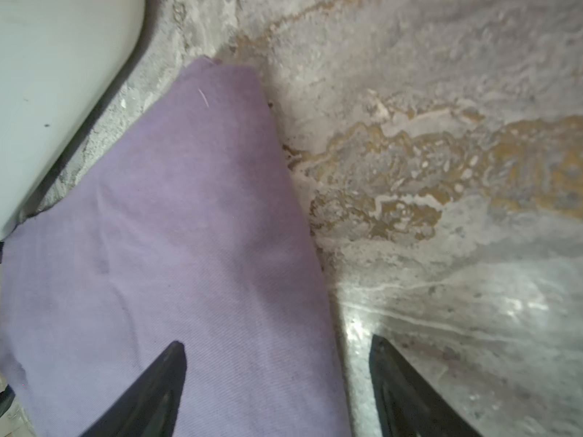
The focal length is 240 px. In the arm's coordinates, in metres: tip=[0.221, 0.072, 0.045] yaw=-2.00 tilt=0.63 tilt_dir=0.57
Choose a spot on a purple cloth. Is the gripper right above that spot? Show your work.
Purple cloth: pixel (172, 251)
Spot straight below the gripper: (288, 333)
Gap right in the image ~ -0.065 m
Gap up in the image ~ 0.027 m
Image right, in the arm's axes = (cos(yaw), sin(yaw)) = (cos(-2.00), sin(-2.00)) = (-0.416, -0.909)
Image up, in the arm's axes = (-sin(yaw), cos(yaw)) = (0.909, -0.416)
Move = gap right * image right + gap up * image up = -0.065 * (-0.416, -0.909) + 0.027 * (0.909, -0.416) = (0.052, 0.048) m
New position = tip + move = (0.221, 0.072) + (0.052, 0.048) = (0.273, 0.120) m
Distance to move = sqrt(0.052**2 + 0.048**2) = 0.071 m
Lined up (within 0.02 m)? 0.071 >= 0.02, so no
